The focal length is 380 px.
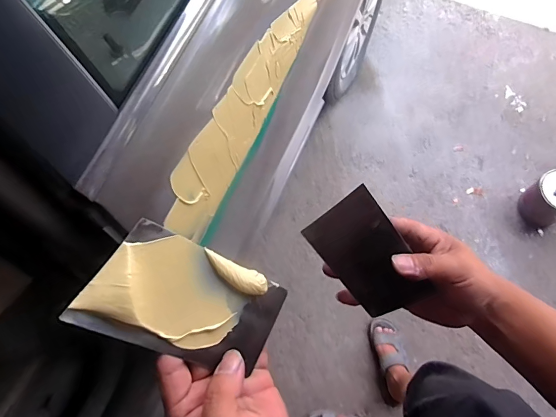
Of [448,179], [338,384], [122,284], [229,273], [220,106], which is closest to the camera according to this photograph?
[122,284]

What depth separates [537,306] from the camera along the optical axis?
1.097 ft

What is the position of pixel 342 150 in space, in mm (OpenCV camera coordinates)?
(261, -234, 1523)

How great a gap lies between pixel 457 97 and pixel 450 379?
124.4 centimetres

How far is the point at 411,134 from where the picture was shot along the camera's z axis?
152.7cm

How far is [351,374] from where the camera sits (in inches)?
48.13

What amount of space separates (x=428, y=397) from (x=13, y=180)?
739mm

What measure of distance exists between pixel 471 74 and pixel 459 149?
40.5 cm

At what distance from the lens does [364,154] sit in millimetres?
1516

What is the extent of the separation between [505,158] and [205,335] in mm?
1555

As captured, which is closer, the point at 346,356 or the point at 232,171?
the point at 232,171

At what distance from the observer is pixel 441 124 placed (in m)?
1.524

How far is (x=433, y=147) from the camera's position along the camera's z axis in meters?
1.499

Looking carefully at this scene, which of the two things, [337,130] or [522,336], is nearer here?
[522,336]

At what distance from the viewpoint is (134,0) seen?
3.555 ft

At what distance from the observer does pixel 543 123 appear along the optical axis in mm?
1494

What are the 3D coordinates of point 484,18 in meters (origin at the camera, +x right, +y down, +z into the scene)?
(0.962, -0.882, 1.708)

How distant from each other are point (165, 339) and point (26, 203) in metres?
0.256

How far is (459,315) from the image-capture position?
346mm

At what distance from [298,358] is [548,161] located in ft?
4.019

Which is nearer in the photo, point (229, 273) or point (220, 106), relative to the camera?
point (229, 273)

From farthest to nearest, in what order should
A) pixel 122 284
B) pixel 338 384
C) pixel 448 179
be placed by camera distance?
pixel 448 179 → pixel 338 384 → pixel 122 284

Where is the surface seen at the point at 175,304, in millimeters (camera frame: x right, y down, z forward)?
(-69, 65, 264)
